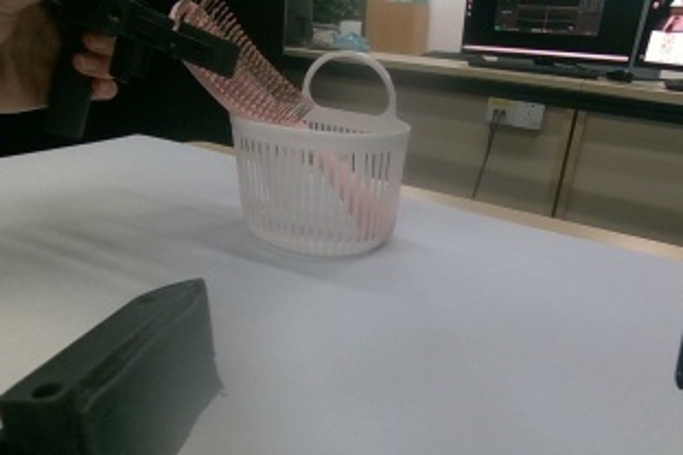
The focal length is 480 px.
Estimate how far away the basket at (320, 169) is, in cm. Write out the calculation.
Real span ≈ 12.3 cm
Edges: (239, 166), (406, 145)
Span in pixels = √((406 − 239)² + (166 − 145)²) = 168 px
Distance = focal length × real span ÷ span in pixels = 480 × 12.3 ÷ 168 = 35.1 cm
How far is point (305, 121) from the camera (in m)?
0.40
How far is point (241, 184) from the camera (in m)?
0.36
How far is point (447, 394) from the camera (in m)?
0.23
